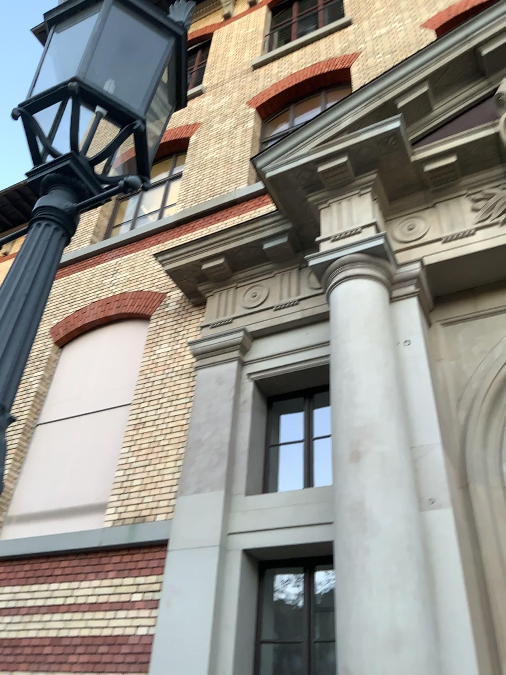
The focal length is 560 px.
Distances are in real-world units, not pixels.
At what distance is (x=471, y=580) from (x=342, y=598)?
1.07 metres

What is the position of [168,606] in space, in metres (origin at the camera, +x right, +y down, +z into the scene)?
(-0.68, 2.25, 4.59)

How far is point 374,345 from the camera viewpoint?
4.49 m

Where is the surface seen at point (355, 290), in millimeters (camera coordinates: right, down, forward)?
(903, -354, 4891)

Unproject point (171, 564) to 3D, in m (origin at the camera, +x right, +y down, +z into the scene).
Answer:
(-0.69, 1.99, 4.79)

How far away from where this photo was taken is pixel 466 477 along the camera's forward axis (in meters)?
4.31

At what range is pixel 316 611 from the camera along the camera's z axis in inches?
181

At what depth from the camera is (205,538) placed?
16.1ft

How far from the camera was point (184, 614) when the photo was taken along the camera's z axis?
14.9 feet

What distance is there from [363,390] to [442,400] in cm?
103

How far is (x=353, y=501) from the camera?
146 inches

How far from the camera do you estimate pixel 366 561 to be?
343cm

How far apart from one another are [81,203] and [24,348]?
55 cm

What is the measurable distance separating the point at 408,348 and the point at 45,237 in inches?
144

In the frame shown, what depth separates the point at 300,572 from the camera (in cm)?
475

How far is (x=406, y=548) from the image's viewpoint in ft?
11.5
